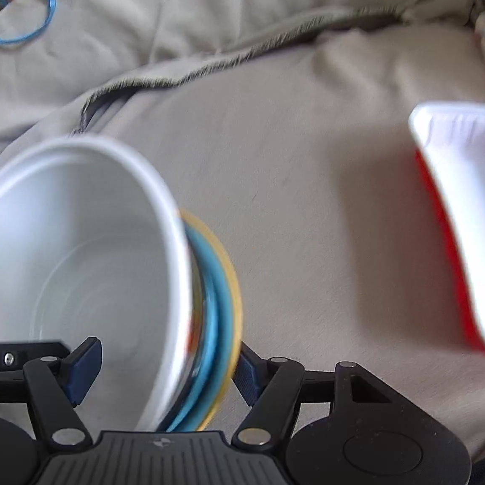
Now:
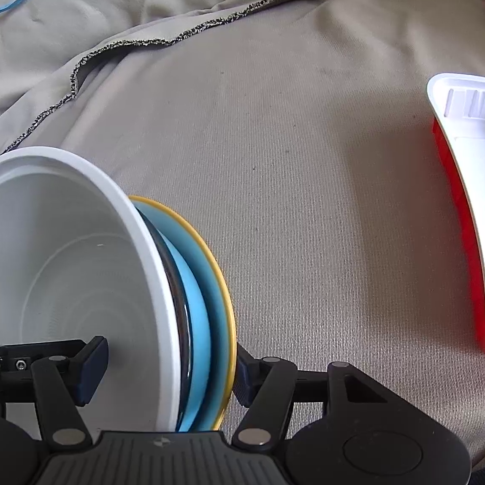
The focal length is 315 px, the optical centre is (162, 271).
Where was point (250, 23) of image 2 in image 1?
[251, 66]
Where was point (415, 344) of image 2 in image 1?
[408, 347]
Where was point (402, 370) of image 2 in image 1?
[398, 371]
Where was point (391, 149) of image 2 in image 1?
[379, 176]
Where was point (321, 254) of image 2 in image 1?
[316, 270]
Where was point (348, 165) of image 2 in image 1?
[340, 191]
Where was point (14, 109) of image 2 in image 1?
[23, 140]
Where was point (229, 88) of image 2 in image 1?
[232, 126]
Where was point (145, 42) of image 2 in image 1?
[153, 81]
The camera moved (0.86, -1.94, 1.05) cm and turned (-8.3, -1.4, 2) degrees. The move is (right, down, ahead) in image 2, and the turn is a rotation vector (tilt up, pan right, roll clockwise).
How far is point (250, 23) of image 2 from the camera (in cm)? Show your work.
Same point in image 1: (251, 66)
Lens distortion: too large to triangulate
Depth ≈ 26.9 cm
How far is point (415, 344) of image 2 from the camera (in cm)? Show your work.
Same point in image 1: (408, 347)
Lens distortion: too large to triangulate
Depth ≈ 11.6 cm
